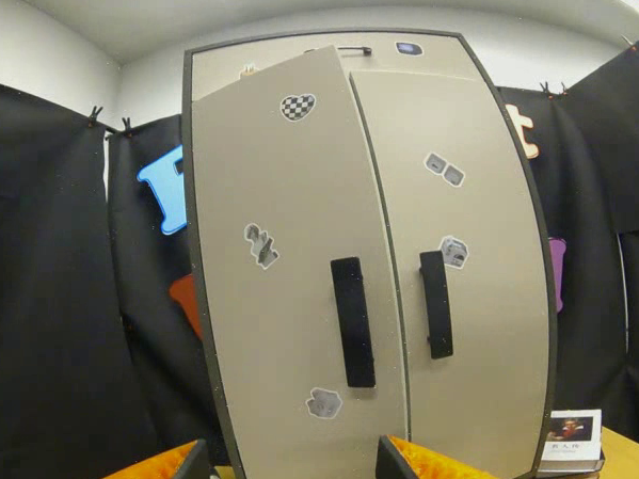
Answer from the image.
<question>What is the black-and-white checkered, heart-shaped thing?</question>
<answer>It is a sticker.</answer>
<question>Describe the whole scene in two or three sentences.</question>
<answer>A beige-grey cabinet with two doors, dark handles and several stickers fills most of the view, and its left door looks slightly open. Black fabric hangs on the walls around it, with colourful shapes showing behind the cabinet. Orange gripper fingers show at the bottom edge, and a book lies at the lower right.</answer>
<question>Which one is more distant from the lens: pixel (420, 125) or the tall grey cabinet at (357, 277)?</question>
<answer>pixel (420, 125)</answer>
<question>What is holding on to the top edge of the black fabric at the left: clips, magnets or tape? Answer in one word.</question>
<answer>Clips</answer>
